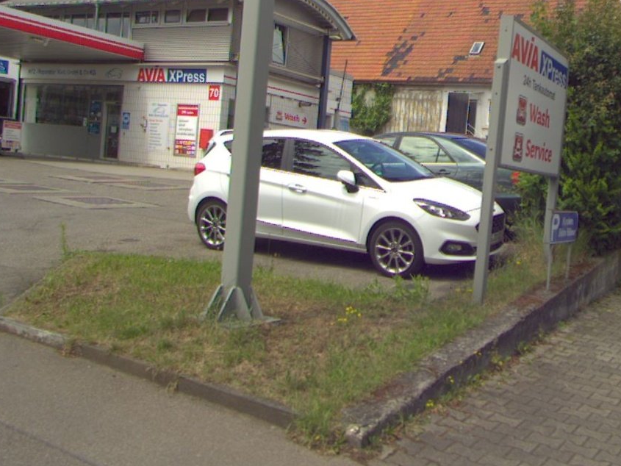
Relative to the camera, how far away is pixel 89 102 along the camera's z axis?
34504mm

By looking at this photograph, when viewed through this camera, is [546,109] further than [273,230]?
No

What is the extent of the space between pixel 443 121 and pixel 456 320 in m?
33.9

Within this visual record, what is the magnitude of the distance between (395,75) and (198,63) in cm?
1616

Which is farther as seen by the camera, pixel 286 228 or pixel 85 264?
pixel 286 228

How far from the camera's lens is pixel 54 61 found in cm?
3125

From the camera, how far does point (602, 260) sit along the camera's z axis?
807cm

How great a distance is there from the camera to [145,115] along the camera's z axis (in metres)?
28.2

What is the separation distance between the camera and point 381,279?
7787 millimetres

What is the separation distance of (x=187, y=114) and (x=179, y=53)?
2.22 m

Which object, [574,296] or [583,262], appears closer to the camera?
[574,296]

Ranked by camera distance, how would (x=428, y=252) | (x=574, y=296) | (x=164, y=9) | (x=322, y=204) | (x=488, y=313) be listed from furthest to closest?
1. (x=164, y=9)
2. (x=322, y=204)
3. (x=428, y=252)
4. (x=574, y=296)
5. (x=488, y=313)

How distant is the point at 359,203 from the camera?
7.92 metres

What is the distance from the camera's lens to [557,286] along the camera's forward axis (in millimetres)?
6851

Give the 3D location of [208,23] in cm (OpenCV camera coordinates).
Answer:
(-349, -711, 2630)

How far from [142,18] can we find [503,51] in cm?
2761

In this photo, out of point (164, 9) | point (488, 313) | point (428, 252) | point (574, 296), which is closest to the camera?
point (488, 313)

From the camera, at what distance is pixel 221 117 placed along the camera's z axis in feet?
85.0

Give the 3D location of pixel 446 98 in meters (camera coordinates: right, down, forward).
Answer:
(7.30, -6.96, 38.23)

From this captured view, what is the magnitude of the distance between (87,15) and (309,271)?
25438 mm

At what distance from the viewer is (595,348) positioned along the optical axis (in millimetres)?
5919

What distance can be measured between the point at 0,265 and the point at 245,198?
164 inches

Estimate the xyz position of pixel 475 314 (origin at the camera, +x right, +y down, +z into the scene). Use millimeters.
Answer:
(1355, 647, 5859)
